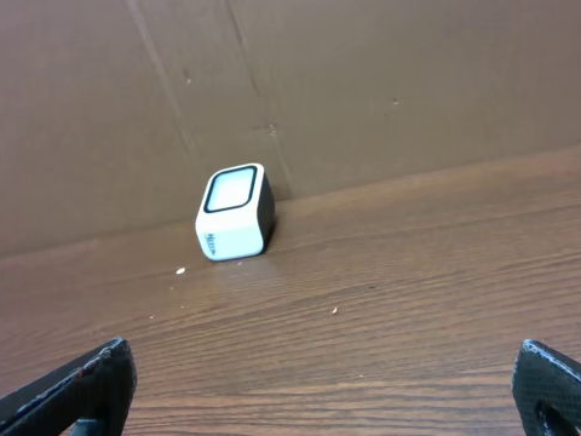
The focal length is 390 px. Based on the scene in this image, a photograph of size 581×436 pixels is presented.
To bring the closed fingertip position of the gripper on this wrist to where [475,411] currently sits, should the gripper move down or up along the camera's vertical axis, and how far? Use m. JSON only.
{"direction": "down", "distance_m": 0.096}

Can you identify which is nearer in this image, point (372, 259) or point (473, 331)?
point (473, 331)

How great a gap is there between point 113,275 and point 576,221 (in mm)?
616

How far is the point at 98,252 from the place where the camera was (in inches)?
28.05

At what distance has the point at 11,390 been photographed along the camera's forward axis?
1.442ft

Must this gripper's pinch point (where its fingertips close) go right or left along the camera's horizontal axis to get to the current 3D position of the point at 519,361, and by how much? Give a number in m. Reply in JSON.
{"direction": "right", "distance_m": 0.047}

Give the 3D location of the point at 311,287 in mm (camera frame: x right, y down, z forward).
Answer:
(24, 76, 431)

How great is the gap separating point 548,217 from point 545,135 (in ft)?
0.641

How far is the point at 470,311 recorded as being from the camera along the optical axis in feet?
1.076

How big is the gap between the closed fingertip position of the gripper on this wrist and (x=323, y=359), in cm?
25.8

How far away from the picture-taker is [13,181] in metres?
0.771

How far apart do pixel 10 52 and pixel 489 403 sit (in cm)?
79.7

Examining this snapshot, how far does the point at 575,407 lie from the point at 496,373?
23.7cm

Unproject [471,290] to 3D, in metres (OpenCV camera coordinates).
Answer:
(0.168, 0.067, 0.350)

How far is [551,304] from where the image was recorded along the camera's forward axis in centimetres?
30.6

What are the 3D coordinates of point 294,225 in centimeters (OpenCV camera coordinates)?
(0.8, 1.1, 57.5)

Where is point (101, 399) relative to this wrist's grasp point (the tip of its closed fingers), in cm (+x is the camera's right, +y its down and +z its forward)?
(-4.7, 0.3, -1.0)

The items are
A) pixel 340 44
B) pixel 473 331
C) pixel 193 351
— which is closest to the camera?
pixel 473 331

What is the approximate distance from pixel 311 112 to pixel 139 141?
11.69 inches

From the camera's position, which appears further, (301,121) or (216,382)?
(301,121)

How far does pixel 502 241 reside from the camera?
394 mm

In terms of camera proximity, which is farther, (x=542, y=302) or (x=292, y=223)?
(x=292, y=223)

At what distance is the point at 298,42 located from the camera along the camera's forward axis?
0.551 metres

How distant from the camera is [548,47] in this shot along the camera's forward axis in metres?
0.487

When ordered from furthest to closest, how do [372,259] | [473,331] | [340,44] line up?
[340,44] → [372,259] → [473,331]

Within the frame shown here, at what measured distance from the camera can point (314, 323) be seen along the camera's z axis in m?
0.379

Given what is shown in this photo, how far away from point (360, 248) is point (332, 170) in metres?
0.199
